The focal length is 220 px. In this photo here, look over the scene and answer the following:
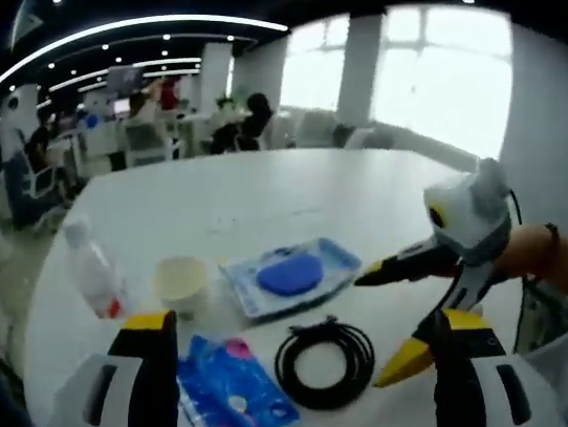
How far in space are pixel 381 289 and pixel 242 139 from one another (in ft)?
7.866

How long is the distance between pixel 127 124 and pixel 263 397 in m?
2.151

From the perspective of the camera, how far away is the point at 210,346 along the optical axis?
201 mm

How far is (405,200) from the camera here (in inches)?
26.43

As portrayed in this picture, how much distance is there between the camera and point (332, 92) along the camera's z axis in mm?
3057

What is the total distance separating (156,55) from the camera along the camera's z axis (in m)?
4.051

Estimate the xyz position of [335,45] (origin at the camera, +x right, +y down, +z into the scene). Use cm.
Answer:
(74.5, -266.5, 272.1)

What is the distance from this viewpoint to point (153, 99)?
1524 mm

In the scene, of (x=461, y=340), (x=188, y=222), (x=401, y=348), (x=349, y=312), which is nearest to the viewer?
(x=461, y=340)

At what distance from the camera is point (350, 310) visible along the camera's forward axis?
0.291 meters

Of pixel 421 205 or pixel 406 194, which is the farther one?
pixel 406 194

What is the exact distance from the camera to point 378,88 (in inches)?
92.90

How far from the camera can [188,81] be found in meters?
4.819

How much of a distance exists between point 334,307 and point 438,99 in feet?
8.327

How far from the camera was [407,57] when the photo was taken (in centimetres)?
186.7

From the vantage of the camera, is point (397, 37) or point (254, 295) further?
point (397, 37)

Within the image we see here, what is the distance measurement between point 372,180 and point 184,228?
2.279ft

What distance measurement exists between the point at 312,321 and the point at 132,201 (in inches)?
22.37

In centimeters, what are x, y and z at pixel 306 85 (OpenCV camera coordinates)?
(35.4, -227.4, 348.4)

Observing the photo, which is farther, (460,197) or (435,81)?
(435,81)

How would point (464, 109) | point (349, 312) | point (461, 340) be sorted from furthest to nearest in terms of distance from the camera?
point (464, 109)
point (349, 312)
point (461, 340)

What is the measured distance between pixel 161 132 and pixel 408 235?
2.051 m

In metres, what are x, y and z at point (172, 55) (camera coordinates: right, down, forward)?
(-3.163, -4.285, 4.363)
